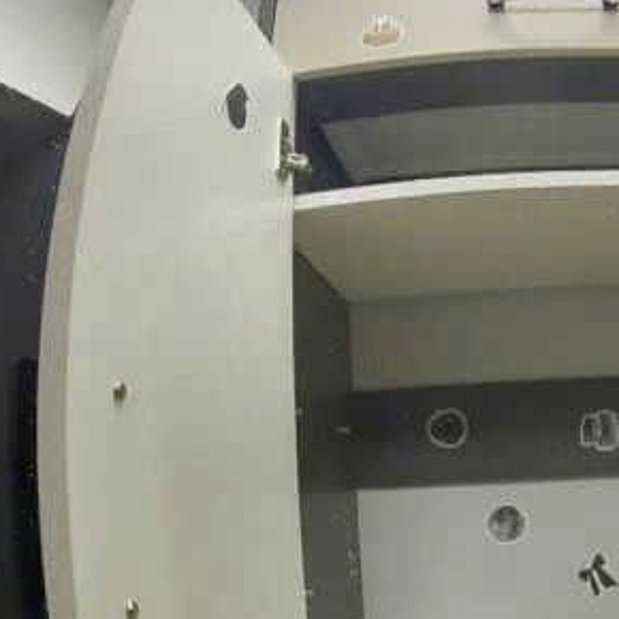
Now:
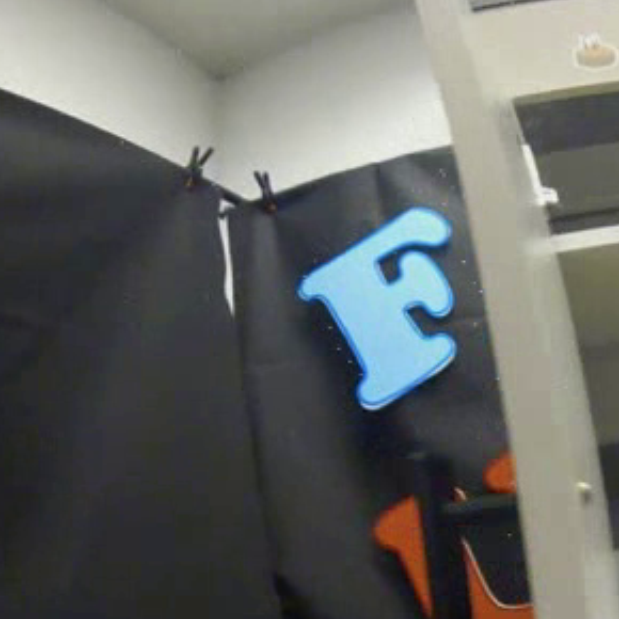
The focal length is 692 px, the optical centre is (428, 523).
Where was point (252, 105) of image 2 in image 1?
hidden
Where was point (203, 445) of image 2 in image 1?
hidden
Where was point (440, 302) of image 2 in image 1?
hidden
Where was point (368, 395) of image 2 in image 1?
hidden
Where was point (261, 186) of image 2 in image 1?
hidden
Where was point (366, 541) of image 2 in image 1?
hidden
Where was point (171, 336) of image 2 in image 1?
[29, 270]
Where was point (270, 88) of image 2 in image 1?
hidden
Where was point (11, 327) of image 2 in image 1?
out of view
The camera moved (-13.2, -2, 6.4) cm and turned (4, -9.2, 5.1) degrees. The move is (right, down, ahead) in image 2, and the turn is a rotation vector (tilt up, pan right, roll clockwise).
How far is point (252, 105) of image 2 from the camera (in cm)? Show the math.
In image 1: hidden, so can't triangulate
Depth by eye ~ 161.2 cm
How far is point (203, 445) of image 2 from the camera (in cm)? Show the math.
In image 1: hidden, so can't triangulate
Depth by eye ~ 100.9 cm
